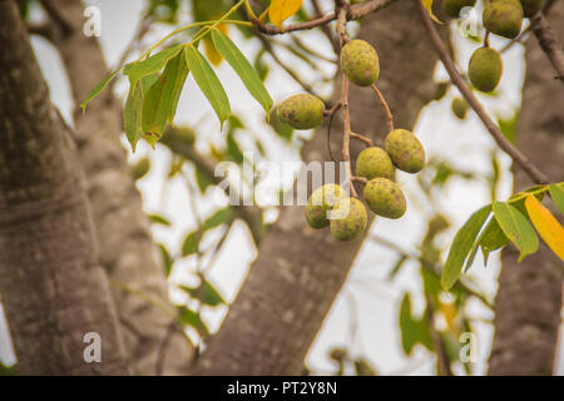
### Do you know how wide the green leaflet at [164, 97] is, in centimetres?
3.4 centimetres

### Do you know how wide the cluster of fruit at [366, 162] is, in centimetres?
15.2 centimetres

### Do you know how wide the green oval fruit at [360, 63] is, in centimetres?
3.8 centimetres

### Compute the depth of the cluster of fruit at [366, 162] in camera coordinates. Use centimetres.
97.5 centimetres

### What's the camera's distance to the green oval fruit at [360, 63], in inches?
37.1 inches

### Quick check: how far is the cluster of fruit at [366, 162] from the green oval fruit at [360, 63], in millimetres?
104 millimetres

